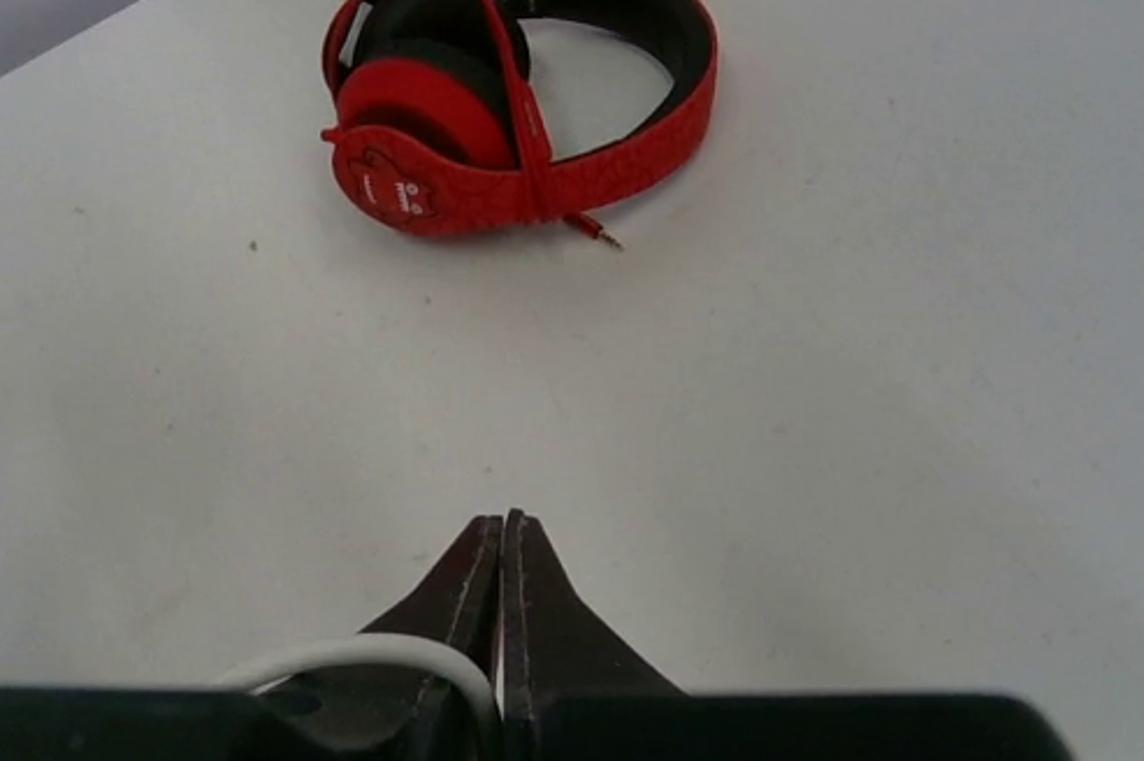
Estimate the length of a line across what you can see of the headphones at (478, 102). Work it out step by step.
True span ≈ 16.4 cm
Edge pixels: (335, 102), (711, 102)
Span in pixels = 711 − 335 = 376 px
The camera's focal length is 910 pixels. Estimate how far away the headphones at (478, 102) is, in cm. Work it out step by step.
Distance = focal length × true span ÷ span in pixels = 910 × 16.4 ÷ 376 = 39.7 cm
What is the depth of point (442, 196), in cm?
38.3
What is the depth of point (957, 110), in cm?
41.2
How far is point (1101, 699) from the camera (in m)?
0.291
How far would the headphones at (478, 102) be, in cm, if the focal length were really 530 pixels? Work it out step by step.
Distance = focal length × true span ÷ span in pixels = 530 × 16.4 ÷ 376 = 23.1 cm
